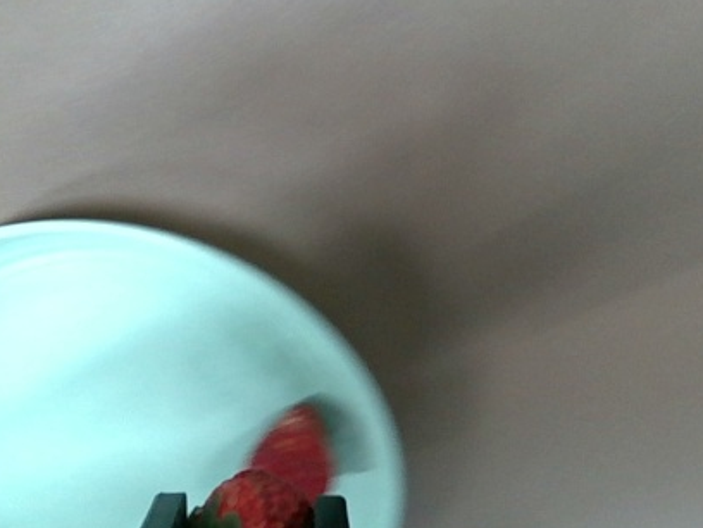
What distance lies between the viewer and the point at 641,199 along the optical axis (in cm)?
21.8

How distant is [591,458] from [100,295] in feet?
0.612

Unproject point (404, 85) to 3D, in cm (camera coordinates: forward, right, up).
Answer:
(20.0, 1.5, 5.2)

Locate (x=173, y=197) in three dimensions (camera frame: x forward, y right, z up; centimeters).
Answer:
(20.7, -5.6, 2.1)

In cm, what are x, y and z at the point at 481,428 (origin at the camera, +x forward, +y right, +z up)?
(24.7, 4.7, -6.0)

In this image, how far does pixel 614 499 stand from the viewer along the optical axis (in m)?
0.263

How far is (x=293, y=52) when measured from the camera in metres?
0.194

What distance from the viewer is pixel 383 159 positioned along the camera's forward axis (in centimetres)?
20.7

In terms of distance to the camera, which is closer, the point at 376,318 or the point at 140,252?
the point at 140,252

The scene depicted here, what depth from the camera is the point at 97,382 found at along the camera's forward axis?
225 millimetres

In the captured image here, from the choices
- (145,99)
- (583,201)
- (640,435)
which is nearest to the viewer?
(145,99)

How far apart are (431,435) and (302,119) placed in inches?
4.85

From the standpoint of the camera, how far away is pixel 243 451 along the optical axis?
0.781ft

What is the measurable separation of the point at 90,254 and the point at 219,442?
8.2 centimetres

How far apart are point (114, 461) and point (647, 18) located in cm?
22.5

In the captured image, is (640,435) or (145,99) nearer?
(145,99)

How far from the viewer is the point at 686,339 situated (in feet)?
0.780

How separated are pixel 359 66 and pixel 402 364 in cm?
10.1

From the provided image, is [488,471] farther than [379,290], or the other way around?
[488,471]

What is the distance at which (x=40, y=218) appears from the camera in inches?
8.12

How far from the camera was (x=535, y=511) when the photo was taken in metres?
0.263

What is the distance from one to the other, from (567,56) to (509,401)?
11.7cm

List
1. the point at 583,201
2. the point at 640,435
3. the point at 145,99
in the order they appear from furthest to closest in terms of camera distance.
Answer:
the point at 640,435
the point at 583,201
the point at 145,99
